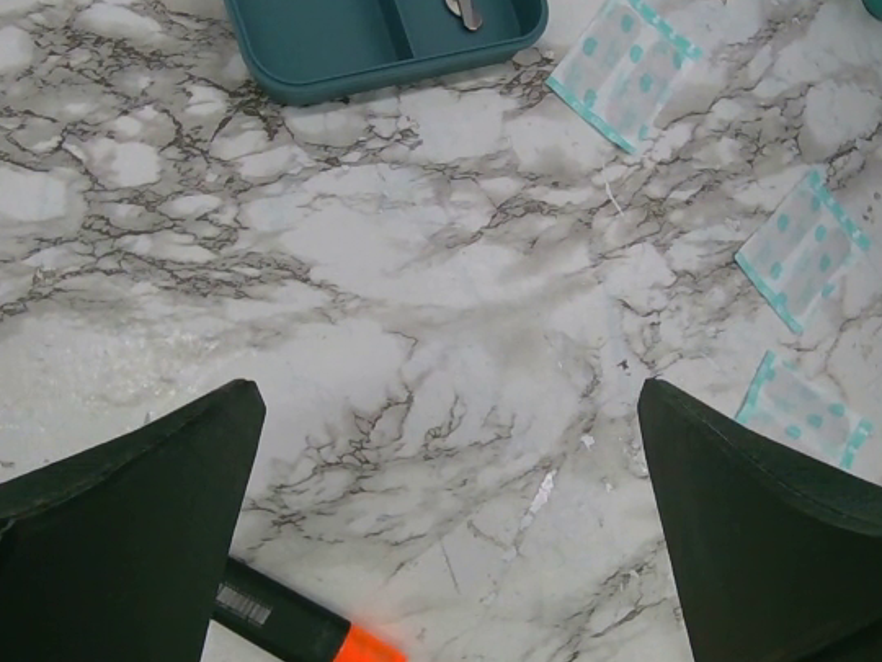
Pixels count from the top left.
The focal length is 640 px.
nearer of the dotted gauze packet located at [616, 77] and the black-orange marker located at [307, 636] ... the black-orange marker
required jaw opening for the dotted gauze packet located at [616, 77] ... 6.3cm
